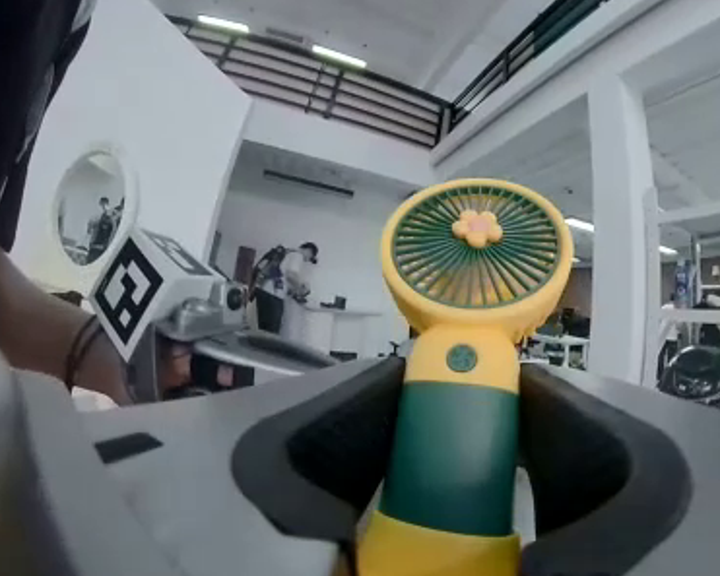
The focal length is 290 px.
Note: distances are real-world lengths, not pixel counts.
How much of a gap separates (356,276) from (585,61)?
3.933 m

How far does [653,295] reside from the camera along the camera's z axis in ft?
2.772

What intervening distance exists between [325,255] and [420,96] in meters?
2.616

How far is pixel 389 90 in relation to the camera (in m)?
3.220

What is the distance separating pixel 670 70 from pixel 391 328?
4.399 m

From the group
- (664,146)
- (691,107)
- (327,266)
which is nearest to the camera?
(691,107)

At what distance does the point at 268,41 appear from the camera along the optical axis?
3.013 meters

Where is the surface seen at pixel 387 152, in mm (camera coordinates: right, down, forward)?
(252, -1556, 3204)

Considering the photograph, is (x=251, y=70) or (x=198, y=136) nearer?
(x=198, y=136)

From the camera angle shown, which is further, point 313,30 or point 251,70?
point 313,30

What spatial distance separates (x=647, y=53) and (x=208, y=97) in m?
2.287

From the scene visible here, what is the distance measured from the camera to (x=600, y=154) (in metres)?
0.999

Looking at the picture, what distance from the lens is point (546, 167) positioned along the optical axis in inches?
97.17

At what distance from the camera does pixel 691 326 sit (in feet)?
3.154

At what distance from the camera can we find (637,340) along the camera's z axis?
0.877 metres

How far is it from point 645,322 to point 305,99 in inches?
149.02

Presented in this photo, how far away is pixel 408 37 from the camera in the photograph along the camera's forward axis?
4470mm

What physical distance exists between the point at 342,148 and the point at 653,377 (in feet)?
10.906

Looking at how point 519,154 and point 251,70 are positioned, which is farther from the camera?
point 251,70

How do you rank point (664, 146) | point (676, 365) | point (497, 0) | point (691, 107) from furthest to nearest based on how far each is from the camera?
point (497, 0), point (664, 146), point (691, 107), point (676, 365)

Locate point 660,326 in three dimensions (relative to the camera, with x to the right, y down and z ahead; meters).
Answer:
(1.190, 0.238, 0.820)

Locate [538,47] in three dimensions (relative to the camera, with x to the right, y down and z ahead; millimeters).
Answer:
(1413, -2074, 1673)

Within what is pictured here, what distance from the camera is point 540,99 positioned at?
1.433 meters
